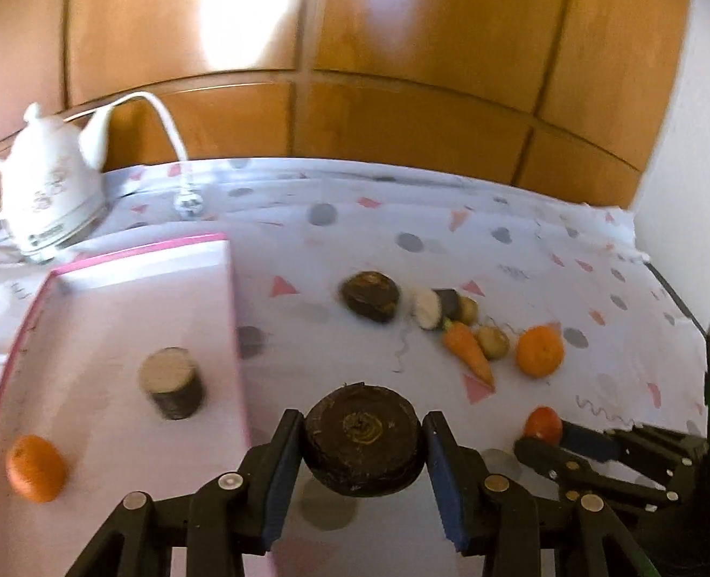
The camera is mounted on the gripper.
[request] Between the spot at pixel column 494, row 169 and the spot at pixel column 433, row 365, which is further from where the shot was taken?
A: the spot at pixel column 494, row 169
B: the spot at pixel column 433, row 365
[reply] A
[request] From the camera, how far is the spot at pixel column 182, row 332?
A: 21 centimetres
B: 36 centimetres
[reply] A
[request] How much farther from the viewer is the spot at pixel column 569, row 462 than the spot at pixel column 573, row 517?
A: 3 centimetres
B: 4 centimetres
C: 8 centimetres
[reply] C
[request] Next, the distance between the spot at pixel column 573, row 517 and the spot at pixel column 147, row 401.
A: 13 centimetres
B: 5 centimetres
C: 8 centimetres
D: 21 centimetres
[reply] D
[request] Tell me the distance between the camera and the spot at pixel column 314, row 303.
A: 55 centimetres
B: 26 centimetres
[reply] B
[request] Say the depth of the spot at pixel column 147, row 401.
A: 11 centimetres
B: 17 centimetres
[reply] B
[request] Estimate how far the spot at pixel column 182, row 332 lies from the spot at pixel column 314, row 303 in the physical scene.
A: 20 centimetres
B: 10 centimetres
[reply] B
